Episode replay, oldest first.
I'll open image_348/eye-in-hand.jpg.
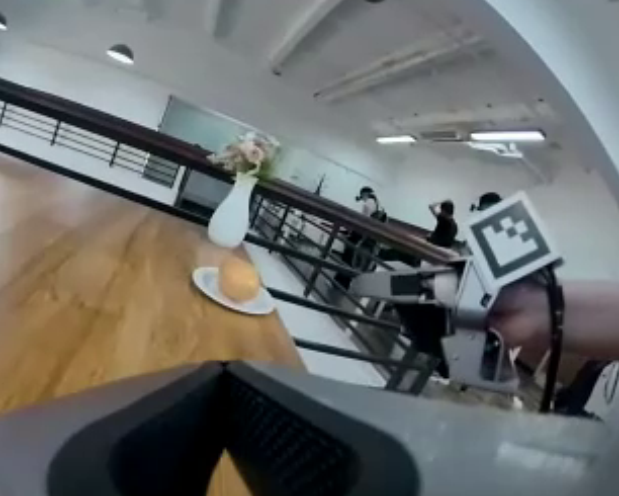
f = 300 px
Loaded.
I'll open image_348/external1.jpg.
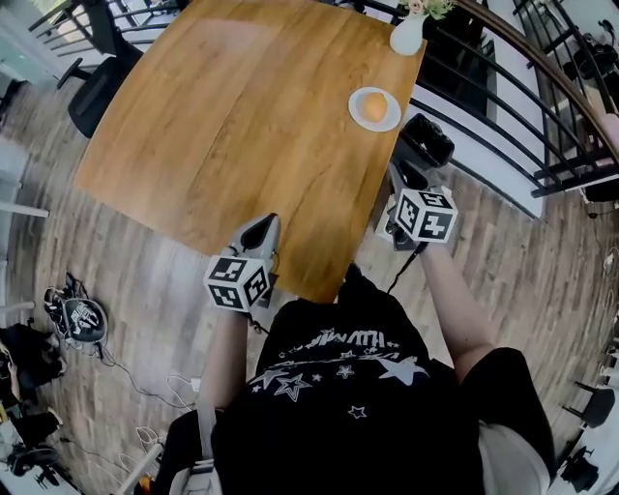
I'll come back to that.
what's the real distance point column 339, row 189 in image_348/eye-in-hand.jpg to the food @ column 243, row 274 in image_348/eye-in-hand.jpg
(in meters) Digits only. 6.33
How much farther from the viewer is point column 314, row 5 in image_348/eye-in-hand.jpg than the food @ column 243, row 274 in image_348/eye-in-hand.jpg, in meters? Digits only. 3.00
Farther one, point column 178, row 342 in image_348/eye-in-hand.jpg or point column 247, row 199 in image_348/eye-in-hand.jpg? point column 247, row 199 in image_348/eye-in-hand.jpg
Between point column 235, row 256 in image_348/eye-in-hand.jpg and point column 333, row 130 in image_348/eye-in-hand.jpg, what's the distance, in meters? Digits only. 6.10
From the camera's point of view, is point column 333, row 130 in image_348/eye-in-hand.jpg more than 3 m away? yes
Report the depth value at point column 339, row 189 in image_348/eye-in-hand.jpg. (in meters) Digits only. 6.65
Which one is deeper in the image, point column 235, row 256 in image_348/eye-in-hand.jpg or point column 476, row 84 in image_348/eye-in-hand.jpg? point column 476, row 84 in image_348/eye-in-hand.jpg
